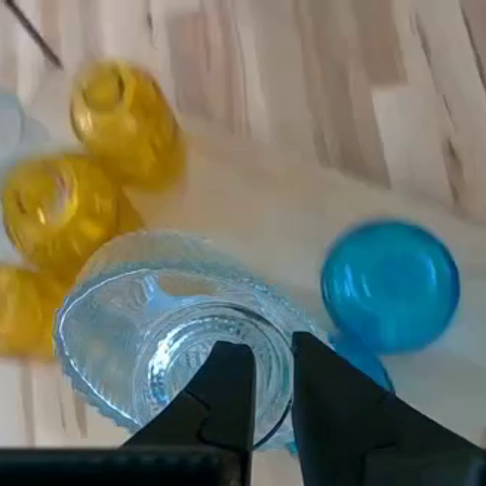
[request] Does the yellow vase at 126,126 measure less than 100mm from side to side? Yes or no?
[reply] yes
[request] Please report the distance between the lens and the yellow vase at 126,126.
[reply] Somewhere near 27.8cm.
